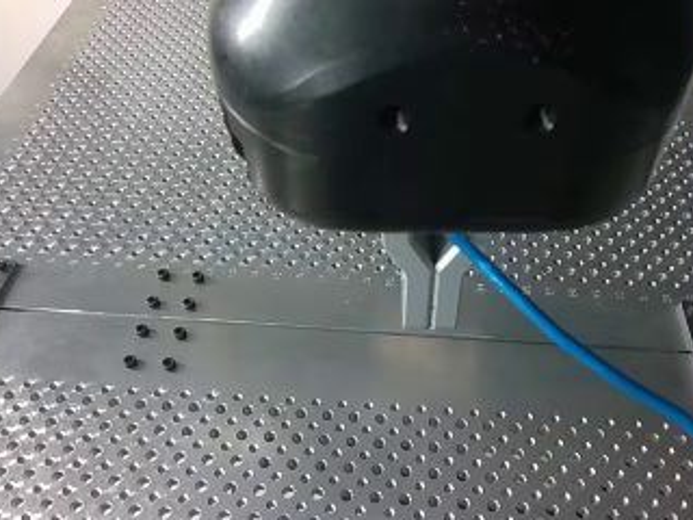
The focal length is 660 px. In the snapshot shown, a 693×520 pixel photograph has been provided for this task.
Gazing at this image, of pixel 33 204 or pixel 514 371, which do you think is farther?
pixel 33 204

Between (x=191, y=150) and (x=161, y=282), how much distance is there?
0.596ft

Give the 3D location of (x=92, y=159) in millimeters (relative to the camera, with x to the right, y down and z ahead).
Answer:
(-259, -102, 694)

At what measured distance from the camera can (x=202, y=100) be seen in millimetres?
760

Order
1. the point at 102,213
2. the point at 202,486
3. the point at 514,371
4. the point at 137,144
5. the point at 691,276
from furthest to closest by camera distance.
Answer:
the point at 137,144 > the point at 102,213 > the point at 691,276 > the point at 514,371 > the point at 202,486

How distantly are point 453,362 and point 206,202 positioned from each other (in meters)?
0.29

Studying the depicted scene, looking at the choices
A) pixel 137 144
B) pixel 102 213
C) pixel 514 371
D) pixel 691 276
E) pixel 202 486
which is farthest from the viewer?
pixel 137 144

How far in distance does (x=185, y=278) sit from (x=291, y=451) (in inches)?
7.64

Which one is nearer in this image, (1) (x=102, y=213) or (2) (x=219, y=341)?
(2) (x=219, y=341)

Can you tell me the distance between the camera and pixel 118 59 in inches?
32.23

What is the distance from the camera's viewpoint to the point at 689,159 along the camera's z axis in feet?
2.23

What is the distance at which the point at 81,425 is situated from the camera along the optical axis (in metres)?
0.49

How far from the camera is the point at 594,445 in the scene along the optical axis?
0.47 m

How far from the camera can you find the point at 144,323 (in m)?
0.55

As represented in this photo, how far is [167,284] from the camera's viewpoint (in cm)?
57.8

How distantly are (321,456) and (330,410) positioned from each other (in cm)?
3.7

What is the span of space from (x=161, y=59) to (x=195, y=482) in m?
0.55

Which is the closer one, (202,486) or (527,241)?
(202,486)

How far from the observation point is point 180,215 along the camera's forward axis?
0.64 m

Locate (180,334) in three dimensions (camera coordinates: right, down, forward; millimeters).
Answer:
(-133, 60, 538)

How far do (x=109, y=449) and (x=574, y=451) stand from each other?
1.092 ft

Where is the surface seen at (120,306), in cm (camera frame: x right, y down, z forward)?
(-18.9, 3.9, 56.3)

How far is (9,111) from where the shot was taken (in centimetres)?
75.0
